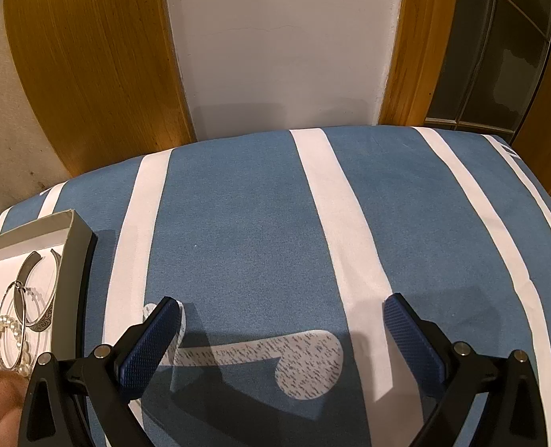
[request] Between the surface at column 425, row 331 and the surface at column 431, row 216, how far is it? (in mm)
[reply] 99 millimetres.
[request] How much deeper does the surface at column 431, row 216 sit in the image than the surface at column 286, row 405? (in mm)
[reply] 59 millimetres.
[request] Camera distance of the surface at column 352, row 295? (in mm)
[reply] 115 millimetres.
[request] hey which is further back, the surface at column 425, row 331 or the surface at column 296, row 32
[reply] The surface at column 296, row 32.
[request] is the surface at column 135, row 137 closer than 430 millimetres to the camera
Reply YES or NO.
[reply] YES.
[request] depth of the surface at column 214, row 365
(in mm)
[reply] 96 millimetres.
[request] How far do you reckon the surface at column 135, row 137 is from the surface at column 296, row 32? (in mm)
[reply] 173 millimetres.
